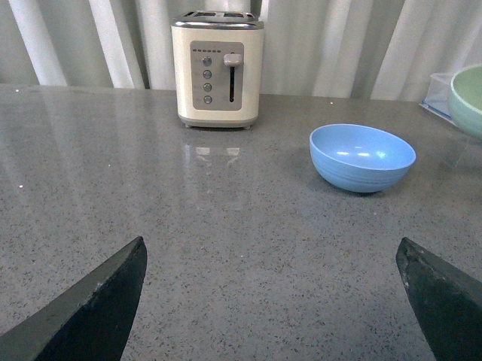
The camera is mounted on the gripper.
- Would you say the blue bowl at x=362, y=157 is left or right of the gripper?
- For the blue bowl at x=362, y=157, it's right.
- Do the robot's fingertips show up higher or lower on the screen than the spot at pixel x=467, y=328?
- The robot's fingertips are higher in the picture.
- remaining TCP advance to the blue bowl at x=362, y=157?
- 34.5 centimetres from the fingertips.
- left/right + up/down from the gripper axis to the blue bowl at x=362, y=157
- Move 18.1 centimetres to the right and 12.6 centimetres down.
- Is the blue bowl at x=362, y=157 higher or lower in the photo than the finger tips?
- The blue bowl at x=362, y=157 is higher in the photo.
